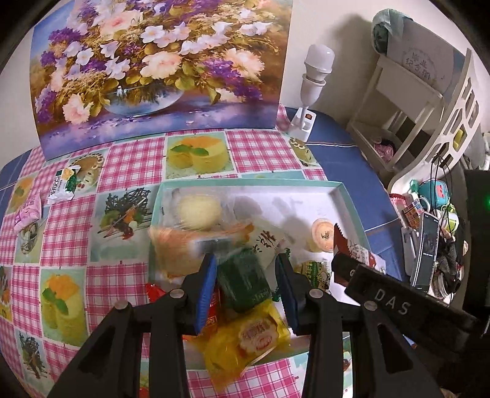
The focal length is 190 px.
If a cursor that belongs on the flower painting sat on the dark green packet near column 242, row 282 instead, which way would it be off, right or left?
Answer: right
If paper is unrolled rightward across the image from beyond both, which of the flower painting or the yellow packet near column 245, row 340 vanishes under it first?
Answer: the flower painting
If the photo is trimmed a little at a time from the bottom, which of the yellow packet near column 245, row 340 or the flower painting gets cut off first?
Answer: the yellow packet
